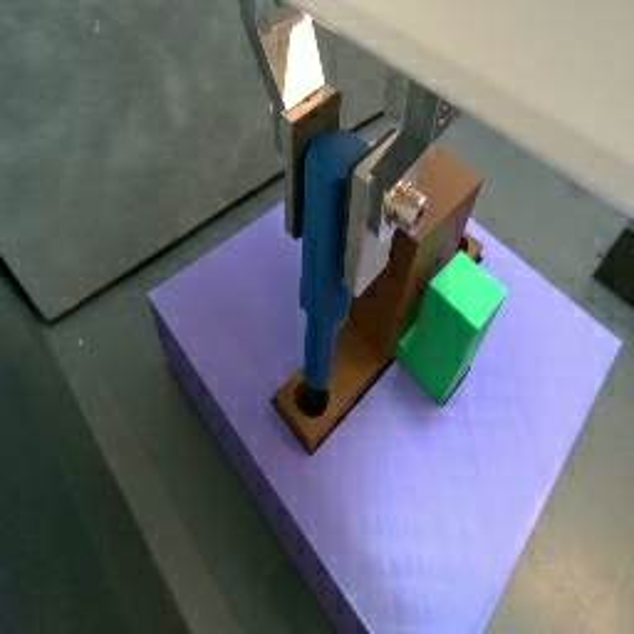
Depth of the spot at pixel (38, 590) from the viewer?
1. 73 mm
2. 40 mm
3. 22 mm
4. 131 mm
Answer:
4
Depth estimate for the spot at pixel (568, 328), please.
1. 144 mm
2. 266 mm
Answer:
2
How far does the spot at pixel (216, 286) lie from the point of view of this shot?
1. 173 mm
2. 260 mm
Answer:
2
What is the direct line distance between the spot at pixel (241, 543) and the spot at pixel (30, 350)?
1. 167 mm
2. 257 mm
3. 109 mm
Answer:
1
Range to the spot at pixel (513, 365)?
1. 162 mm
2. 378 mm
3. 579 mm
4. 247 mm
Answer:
4
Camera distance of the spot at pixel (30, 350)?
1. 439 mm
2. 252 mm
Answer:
2
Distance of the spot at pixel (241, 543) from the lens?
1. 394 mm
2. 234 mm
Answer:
2
